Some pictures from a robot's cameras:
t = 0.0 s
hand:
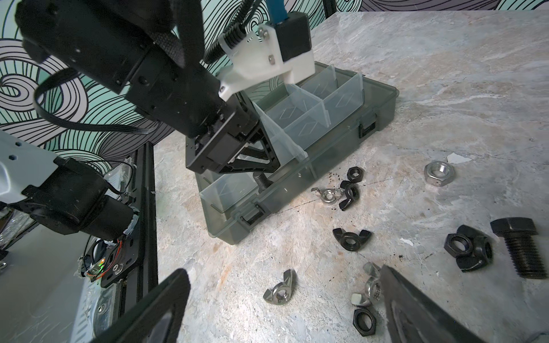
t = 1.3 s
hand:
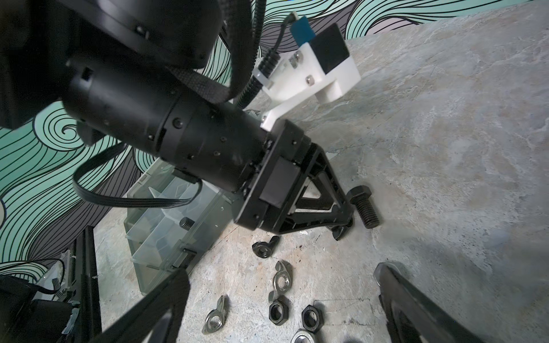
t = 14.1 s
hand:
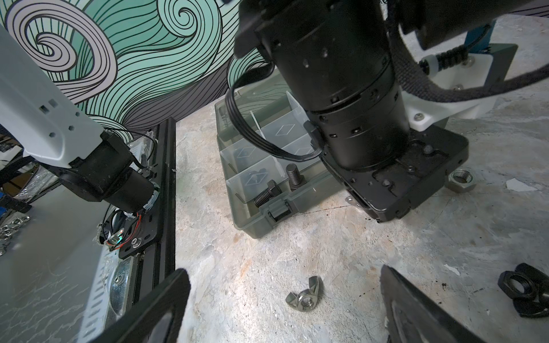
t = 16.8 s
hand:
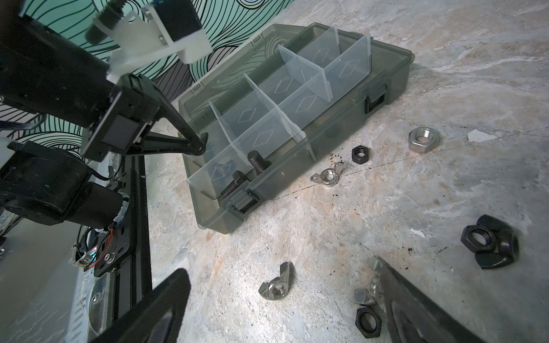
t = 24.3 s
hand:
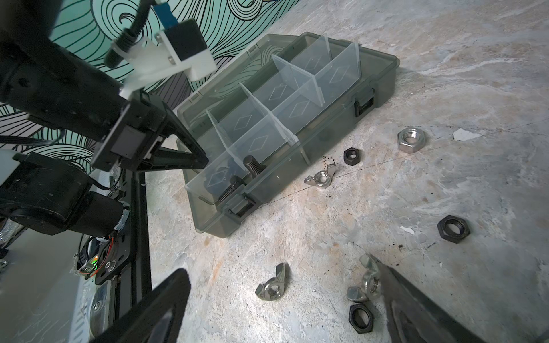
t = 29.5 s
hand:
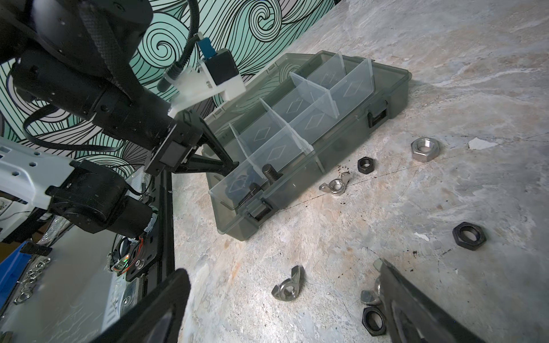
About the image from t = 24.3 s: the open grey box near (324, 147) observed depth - 24.6 cm
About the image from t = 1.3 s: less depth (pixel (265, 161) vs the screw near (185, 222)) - pixel (265, 161)
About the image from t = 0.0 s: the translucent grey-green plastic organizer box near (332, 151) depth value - 25.6 cm
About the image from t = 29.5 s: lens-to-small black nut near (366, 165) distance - 24.5 cm
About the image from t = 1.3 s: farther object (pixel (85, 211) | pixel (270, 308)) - pixel (85, 211)
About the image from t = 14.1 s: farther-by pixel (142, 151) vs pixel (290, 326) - 31.5 cm
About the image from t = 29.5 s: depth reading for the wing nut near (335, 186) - 24.9 cm
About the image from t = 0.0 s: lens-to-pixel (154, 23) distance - 11.0 cm
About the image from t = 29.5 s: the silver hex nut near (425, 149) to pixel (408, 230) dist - 9.4 cm
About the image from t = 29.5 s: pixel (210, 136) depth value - 23.9 cm
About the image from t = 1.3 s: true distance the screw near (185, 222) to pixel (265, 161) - 24.0 cm
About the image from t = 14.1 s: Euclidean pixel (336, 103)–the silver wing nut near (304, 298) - 17.7 cm
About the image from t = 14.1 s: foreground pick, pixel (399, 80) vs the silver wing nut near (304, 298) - pixel (399, 80)
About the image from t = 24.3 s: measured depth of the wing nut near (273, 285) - 18.5 cm
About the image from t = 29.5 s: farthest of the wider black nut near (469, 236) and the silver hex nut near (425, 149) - the silver hex nut
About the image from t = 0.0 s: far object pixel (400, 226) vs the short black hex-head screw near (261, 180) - the short black hex-head screw near (261, 180)
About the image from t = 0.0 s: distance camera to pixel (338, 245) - 21.5 cm
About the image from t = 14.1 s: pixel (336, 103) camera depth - 10.2 cm
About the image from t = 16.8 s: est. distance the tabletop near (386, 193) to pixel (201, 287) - 23.0 cm
